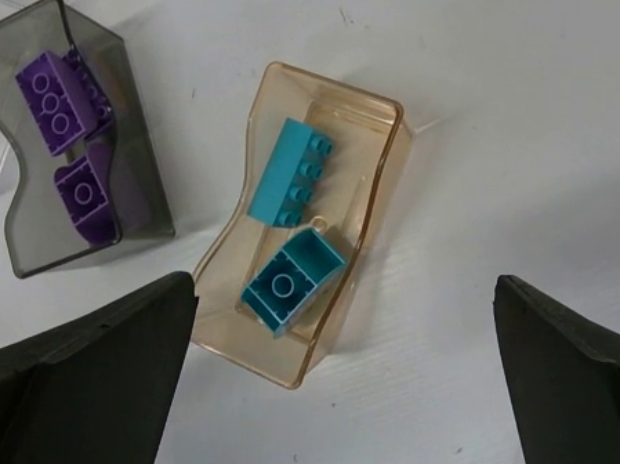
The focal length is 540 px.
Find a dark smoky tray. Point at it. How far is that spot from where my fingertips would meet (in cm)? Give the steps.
Where the fingertips would meet: pixel (341, 286), depth: about 14.9 cm
Dark smoky tray: pixel (68, 138), depth: about 34.5 cm
Forward = object depth - fingertip depth = 34.5 - 14.9 = 19.6 cm
Right of the fingertips: about -18.3 cm
Down from the fingertips: about -6.9 cm
Total distance = sqrt(forward^2 + right^2 + down^2) = sqrt(19.6^2 + (-18.3)^2 + (-6.9)^2) = 27.7 cm
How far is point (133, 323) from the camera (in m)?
0.111
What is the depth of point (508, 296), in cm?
13.5
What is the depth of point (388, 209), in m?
0.339
